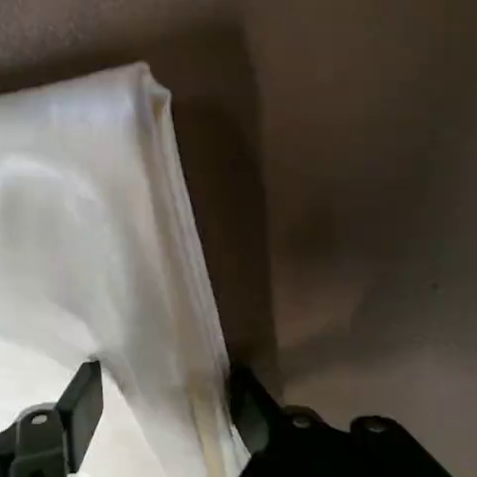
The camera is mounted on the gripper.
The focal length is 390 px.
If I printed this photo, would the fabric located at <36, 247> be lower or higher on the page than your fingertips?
Higher.
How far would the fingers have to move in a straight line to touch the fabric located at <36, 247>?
Approximately 3 in.
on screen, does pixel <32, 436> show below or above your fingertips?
Below.
